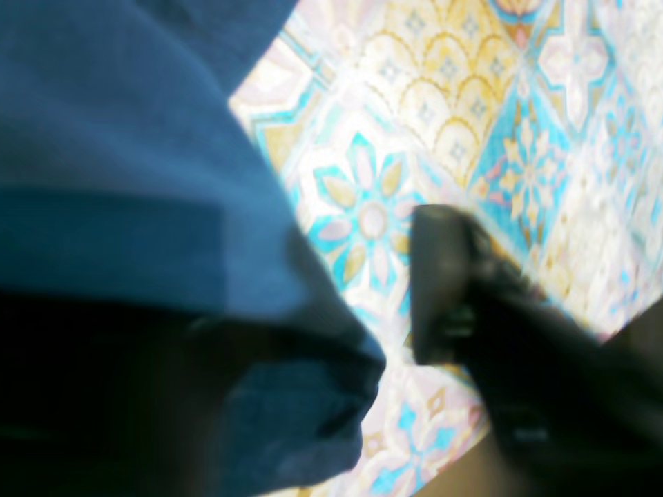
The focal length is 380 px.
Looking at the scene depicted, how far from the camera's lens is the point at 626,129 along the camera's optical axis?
0.28 metres

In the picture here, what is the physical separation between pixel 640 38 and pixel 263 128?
1.053ft

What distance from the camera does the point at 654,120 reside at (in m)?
0.30

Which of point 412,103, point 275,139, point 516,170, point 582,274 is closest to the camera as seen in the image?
point 275,139

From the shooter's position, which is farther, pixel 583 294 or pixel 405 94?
pixel 583 294

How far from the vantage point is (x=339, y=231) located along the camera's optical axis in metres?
0.17

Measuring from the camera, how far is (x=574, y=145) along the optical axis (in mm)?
247

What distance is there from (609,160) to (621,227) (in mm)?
60

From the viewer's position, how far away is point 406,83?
6.87 inches

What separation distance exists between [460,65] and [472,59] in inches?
0.41

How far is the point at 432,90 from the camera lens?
0.599ft

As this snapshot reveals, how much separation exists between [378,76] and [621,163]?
240 mm

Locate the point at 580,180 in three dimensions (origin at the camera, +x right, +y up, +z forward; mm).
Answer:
(180, 49, 255)

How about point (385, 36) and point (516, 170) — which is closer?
point (385, 36)

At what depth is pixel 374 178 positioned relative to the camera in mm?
171

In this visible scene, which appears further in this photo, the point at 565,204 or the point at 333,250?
the point at 565,204

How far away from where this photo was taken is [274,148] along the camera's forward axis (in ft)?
0.49

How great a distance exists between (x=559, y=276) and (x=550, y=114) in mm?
111

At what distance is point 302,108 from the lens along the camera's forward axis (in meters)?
0.15

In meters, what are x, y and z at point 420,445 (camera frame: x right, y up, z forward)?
(0.048, -0.105, 0.195)

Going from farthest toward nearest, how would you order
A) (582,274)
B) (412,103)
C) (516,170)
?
1. (582,274)
2. (516,170)
3. (412,103)

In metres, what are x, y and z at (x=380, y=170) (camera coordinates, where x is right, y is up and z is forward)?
(0.023, 0.036, 0.173)

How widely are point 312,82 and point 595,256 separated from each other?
0.26 m
